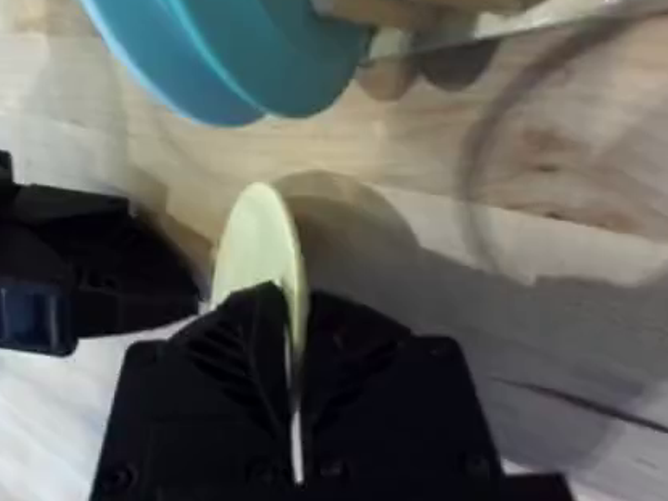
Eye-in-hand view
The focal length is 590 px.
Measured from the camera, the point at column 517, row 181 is 19.3 centimeters away.
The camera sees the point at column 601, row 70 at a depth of 17.3 centimeters.
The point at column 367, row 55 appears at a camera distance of 19.8 centimeters.
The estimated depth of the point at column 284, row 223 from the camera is 19.0 centimeters.
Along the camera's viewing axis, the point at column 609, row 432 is 19.5 centimeters out.
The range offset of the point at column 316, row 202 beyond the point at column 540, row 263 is 4.3 centimeters.
